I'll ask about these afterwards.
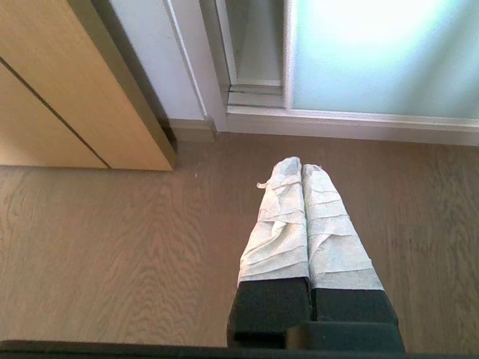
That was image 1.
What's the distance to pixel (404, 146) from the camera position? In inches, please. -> 31.8 inches
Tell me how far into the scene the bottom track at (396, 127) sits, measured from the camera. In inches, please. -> 30.5 inches
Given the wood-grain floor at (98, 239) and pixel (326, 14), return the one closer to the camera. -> Pixel (326, 14)
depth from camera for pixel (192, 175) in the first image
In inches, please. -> 32.6 inches
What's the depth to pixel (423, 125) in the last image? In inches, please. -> 29.7 inches
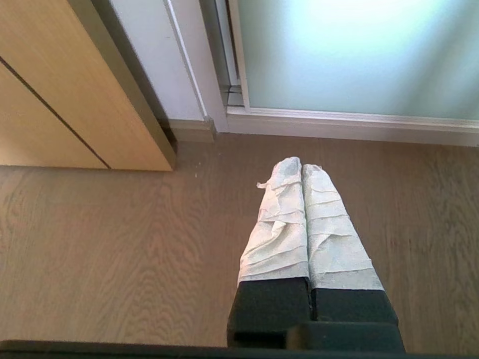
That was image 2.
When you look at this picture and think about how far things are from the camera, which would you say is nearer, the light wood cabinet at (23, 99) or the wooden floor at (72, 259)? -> The light wood cabinet
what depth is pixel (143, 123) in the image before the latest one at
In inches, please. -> 24.5 inches
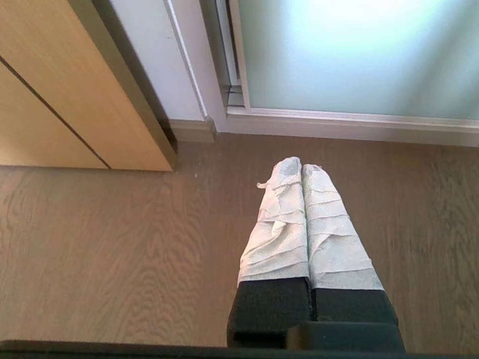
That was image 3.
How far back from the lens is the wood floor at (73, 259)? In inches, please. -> 30.2 inches
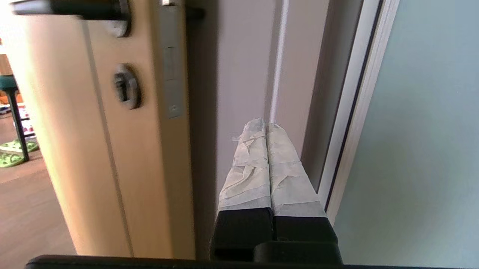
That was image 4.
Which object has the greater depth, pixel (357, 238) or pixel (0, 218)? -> Pixel (0, 218)
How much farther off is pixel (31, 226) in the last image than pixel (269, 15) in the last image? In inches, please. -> 41.3 inches
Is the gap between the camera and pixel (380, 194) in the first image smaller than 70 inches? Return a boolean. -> True
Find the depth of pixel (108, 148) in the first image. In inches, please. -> 28.6 inches
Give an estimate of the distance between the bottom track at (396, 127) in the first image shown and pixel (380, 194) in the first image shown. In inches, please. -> 6.8 inches
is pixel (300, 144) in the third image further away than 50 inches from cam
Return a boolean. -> False
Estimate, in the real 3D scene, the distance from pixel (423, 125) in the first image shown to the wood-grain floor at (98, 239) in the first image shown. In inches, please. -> 32.2 inches
